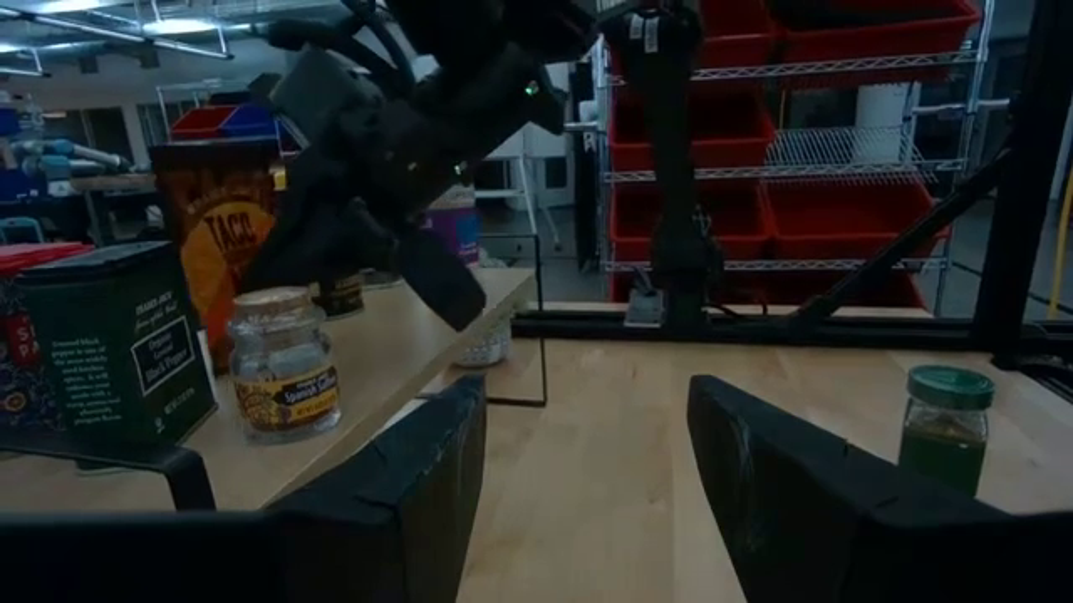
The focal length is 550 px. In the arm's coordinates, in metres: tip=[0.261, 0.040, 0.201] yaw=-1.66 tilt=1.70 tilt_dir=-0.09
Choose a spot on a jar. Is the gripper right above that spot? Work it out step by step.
Jar: pixel (285, 377)
Where the gripper would land: below the picture
Error right in the picture: about -0.112 m
Error up in the picture: about 0.100 m
Picture right, in the arm's axes = (cos(yaw), sin(yaw)) = (cos(-1.66), sin(-1.66)) = (-0.089, -0.996)
Picture up, in the arm's axes = (-sin(yaw), cos(yaw)) = (0.996, -0.089)
Move = error right * picture right + error up * picture up = -0.112 * (-0.089, -0.996) + 0.100 * (0.996, -0.089) = (0.110, 0.103) m
Target = tip + move = (0.261, 0.040) + (0.110, 0.103) = (0.371, 0.143) m
Length of the move = sqrt(0.110^2 + 0.103^2) = 0.151 m
Lined up (within 0.02 m)? 0.151 >= 0.02, so no
